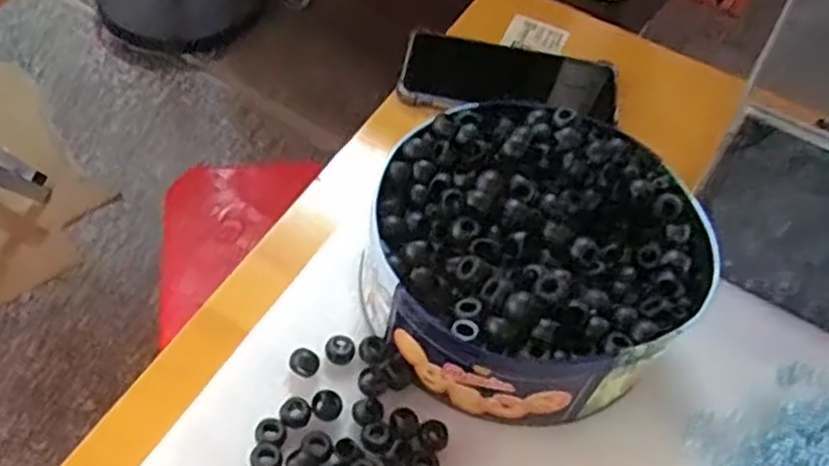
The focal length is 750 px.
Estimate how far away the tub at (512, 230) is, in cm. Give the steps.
Endpoints: (358, 267), (721, 267)
Actual span ≈ 21.4 cm
Span in the image = 721 - 358 = 363 px
Distance from the camera = focal length × actual span / span in the image = 750 × 21.4 / 363 = 44.2 cm
